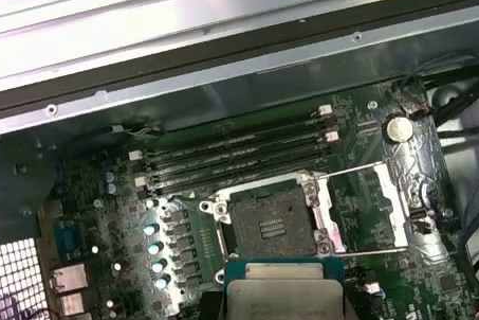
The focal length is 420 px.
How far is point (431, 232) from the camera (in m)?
0.321
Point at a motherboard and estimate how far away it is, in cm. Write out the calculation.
Pixel: (337, 175)
Endpoints: (52, 279), (455, 211)
Span in pixels = √((455 − 52)² + (279 − 211)²) = 409 px
Real span ≈ 30.3 cm
Distance from the camera = focal length × real span / span in pixels = 420 × 30.3 / 409 = 31.1 cm
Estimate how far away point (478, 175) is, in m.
0.338
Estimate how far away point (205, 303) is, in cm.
14.5
